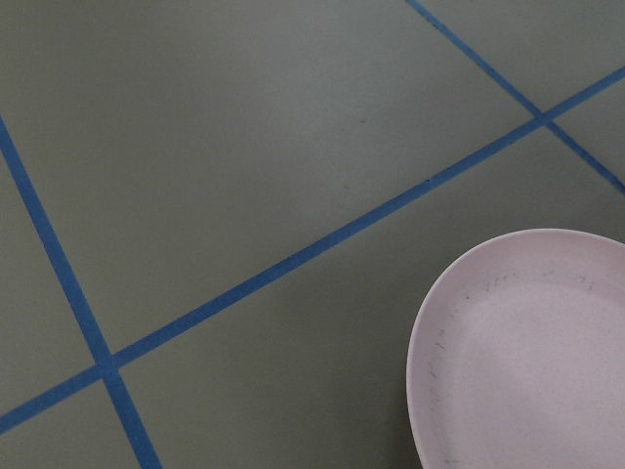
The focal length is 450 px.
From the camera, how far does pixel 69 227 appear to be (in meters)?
0.322

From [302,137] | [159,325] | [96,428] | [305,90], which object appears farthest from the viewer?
[305,90]

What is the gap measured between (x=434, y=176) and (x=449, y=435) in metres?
0.192

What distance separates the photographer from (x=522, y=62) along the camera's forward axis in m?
0.433

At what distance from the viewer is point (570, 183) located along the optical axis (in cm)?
37.1

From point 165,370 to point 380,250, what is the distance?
0.166 meters

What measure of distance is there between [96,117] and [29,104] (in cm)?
5.7

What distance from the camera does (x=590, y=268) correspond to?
0.311 meters

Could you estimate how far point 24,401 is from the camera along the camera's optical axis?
0.878 feet

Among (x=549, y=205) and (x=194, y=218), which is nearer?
(x=194, y=218)

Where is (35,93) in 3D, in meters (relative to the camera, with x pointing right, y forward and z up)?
(-0.231, 0.376, 0.120)

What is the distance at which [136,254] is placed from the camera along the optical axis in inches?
12.45

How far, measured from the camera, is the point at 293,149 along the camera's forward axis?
0.367 meters

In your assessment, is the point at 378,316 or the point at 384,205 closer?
the point at 378,316

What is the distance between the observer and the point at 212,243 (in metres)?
0.324

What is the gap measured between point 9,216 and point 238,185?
16.4 cm

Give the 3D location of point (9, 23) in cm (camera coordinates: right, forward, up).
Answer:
(-27.8, 41.2, 19.5)

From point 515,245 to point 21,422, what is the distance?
32.5 centimetres

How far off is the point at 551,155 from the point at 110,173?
35.7 cm

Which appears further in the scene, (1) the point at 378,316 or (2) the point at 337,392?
(1) the point at 378,316

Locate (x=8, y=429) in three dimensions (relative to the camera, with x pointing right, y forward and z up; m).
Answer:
(-0.176, 0.260, -0.111)

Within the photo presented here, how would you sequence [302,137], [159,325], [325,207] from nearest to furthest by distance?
[159,325], [325,207], [302,137]

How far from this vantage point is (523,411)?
0.282m
